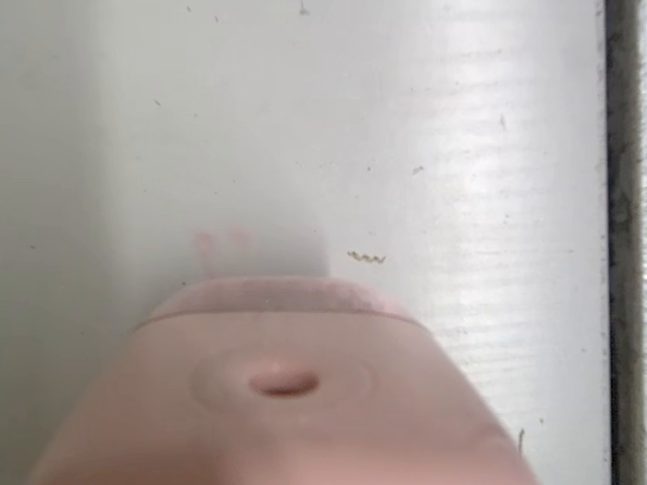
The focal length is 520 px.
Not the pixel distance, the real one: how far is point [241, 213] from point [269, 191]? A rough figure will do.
1 centimetre
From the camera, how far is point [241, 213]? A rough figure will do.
14 centimetres
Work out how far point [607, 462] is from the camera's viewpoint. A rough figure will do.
16 centimetres
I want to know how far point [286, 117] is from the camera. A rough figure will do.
14 centimetres
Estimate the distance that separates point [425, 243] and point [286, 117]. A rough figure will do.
5 centimetres
